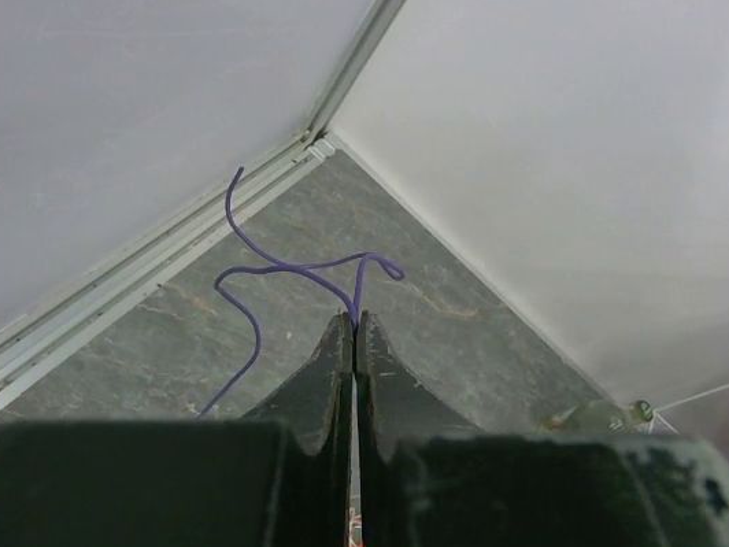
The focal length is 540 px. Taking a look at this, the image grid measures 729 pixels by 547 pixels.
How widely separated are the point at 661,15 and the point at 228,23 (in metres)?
0.48

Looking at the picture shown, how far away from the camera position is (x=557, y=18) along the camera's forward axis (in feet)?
2.13

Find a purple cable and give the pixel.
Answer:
(276,268)

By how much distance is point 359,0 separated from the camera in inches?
26.58

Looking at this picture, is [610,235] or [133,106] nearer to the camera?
[133,106]

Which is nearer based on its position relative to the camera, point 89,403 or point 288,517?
point 288,517

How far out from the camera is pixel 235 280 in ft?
2.23

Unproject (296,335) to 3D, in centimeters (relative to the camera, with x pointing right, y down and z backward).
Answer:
(-8.6, 7.8, -68.4)

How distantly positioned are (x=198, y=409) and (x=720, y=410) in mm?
777

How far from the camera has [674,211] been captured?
0.71 metres

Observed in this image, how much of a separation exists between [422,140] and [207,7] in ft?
1.55

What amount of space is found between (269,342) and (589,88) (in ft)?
1.70

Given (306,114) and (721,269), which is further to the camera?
(306,114)

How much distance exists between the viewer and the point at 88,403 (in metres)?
0.54

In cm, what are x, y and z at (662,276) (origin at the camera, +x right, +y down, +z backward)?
(42.8, 0.4, -76.8)

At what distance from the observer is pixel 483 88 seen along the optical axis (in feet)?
2.45

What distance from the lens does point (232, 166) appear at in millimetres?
769

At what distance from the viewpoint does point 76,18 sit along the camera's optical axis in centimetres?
32.0
